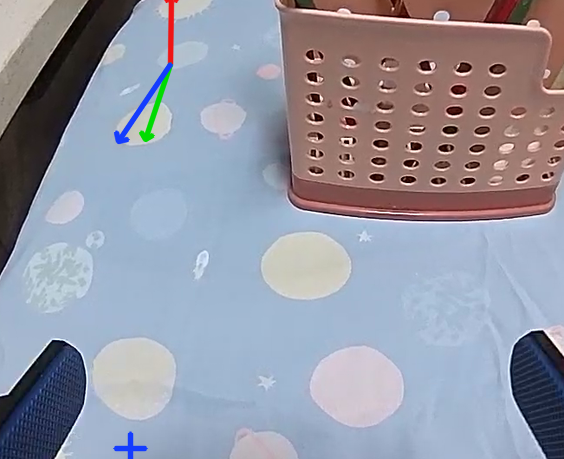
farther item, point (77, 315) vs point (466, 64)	Point (77, 315)
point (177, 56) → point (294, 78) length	22.2 centimeters
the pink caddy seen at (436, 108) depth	26.7 centimeters
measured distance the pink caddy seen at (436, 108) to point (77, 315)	24.0 centimeters
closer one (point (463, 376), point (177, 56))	Point (463, 376)
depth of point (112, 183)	36.7 centimeters
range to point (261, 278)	31.6 centimeters
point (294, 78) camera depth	27.2 centimeters
